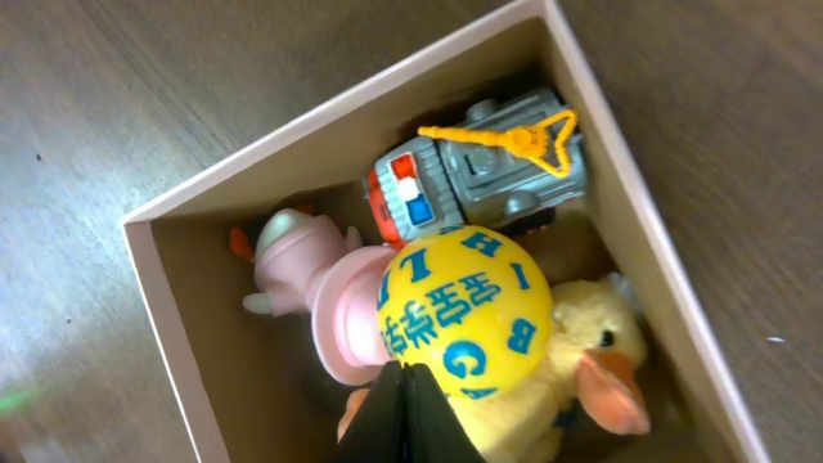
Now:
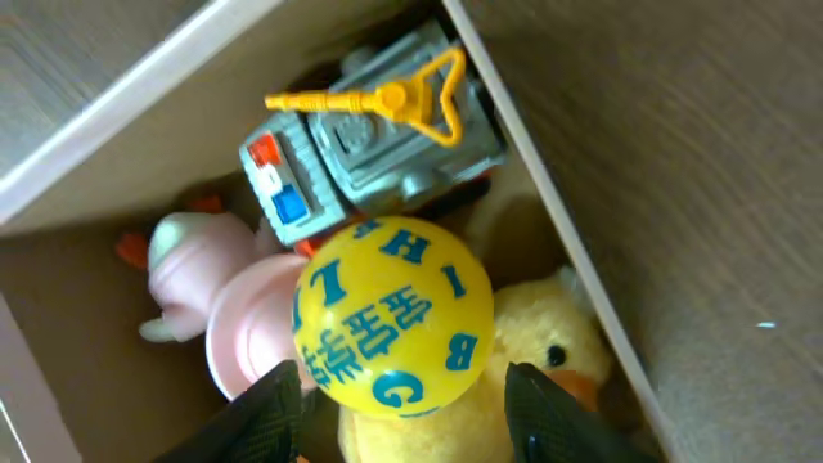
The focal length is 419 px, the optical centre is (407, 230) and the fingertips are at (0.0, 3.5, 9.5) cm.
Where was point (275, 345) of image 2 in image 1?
[372, 318]
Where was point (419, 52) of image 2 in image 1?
[534, 108]
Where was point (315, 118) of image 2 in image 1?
[446, 147]
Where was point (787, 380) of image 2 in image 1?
[793, 387]
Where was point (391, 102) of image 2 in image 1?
[520, 141]
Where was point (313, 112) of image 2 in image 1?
[450, 142]
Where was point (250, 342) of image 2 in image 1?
[347, 316]
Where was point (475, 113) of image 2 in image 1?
[575, 157]
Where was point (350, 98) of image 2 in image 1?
[487, 135]
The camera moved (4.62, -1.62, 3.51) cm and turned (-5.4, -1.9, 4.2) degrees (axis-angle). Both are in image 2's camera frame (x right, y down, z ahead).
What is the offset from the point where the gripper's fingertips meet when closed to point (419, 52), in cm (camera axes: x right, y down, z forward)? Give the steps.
In image 1: (534, 108)
Lens distortion: small
Corrected for the turn = (534, 108) rotated by (5.4, 1.9, -4.2) degrees = (543, 52)
Shift in x = 543 - 419 = 124 px
Pixels from centre = 543 - 407 = 136 px
Depth = (focal length * move right - pixels from centre * move ahead) / shift = (419 * 4.62 - 136 * 3.51) / 124 = (1935.78 - 477.36) / 124 = 1458.42 / 124 = 11.8 cm
Right of the camera = (x - centre x) * depth / focal length = (419 - 407) * 11.8 / 419 = 0.3 cm
Down from the camera = (y - centre y) * depth / focal length = (52 - 230) * 11.8 / 419 = -5.0 cm
From the fingertips = (right, down, depth) - fingertips = (0.3, -5.0, 11.8) - (0.0, 3.5, 9.5) = (0.3, -8.5, 2.3) cm
Between the fingers? no
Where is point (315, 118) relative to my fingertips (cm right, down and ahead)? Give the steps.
In image 1: (446, 147)
Lens distortion: small
Corrected for the turn = (446, 147) rotated by (5.4, 1.9, -4.2) degrees = (453, 101)
Shift in x = 453 - 315 = 138 px
Pixels from centre = 453 - 407 = 46 px
Depth = (focal length * move right - pixels from centre * move ahead) / shift = (419 * 4.62 - 46 * 3.51) / 138 = (1935.78 - 161.46) / 138 = 1774.32 / 138 = 12.9 cm
Right of the camera = (x - centre x) * depth / focal length = (315 - 407) * 12.9 / 419 = -2.8 cm
Down from the camera = (y - centre y) * depth / focal length = (118 - 230) * 12.9 / 419 = -3.4 cm
From the fingertips = (right, down, depth) - fingertips = (-2.8, -3.4, 12.9) - (0.0, 3.5, 9.5) = (-2.8, -6.9, 3.4) cm
Between the fingers? no
